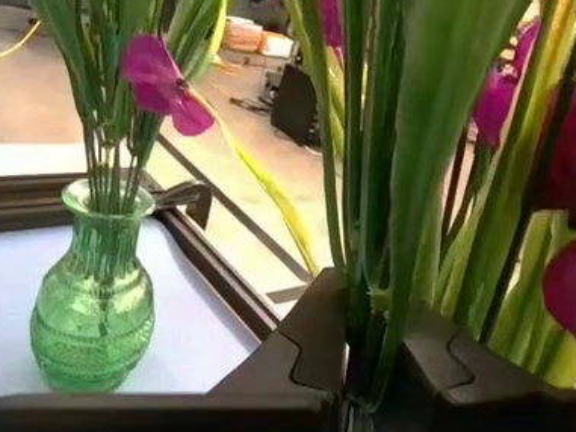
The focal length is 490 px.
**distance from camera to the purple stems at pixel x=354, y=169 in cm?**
8.1 cm

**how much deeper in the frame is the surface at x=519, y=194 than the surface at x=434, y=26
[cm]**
3.1 cm

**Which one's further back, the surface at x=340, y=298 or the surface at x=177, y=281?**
the surface at x=177, y=281

